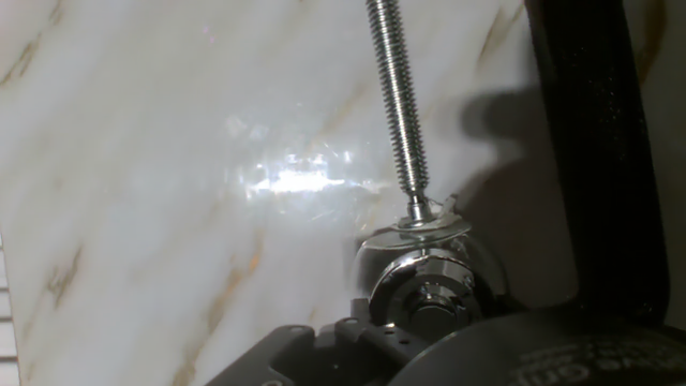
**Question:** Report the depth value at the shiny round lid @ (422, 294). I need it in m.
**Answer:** 0.197 m

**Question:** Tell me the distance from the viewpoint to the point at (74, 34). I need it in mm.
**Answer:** 282 mm

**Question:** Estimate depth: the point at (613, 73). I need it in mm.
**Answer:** 258 mm

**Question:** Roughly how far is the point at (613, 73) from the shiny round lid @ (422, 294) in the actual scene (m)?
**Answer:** 0.163 m

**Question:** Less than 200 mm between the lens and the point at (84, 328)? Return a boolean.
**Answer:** False

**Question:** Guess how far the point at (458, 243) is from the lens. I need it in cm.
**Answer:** 21.7 cm

